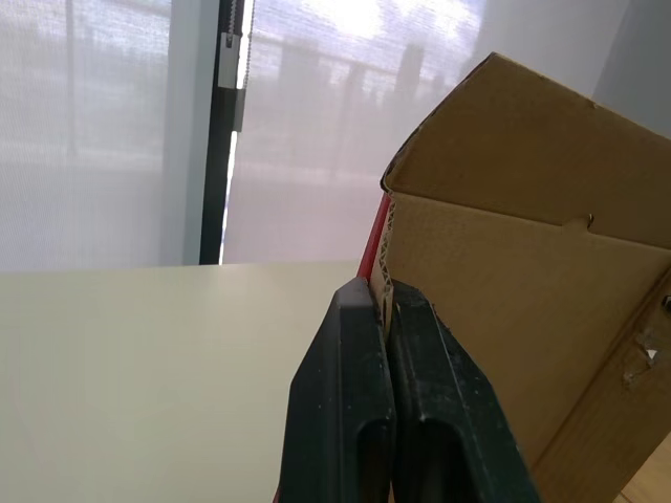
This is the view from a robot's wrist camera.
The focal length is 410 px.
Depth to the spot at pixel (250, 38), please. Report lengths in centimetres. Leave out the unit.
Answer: 64.8
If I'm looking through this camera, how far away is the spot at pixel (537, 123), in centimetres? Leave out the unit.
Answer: 9.6
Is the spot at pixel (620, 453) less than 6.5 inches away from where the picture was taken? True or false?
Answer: False
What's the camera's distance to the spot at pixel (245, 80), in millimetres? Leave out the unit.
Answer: 670
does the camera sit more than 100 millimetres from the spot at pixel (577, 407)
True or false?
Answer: True
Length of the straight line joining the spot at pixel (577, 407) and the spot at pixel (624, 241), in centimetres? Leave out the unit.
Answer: 10.7
